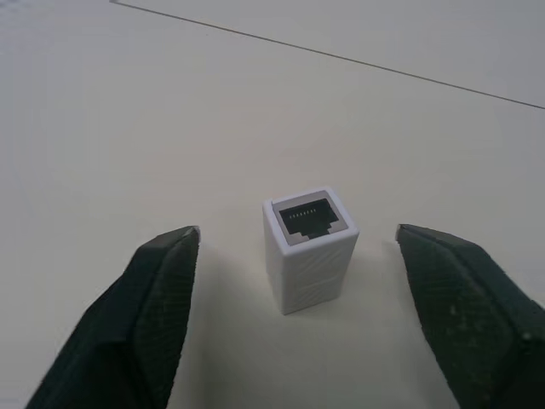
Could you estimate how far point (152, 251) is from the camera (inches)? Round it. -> 3
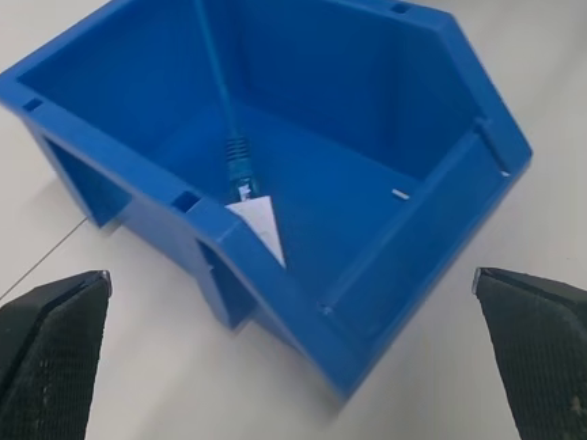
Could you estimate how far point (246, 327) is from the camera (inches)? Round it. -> 9
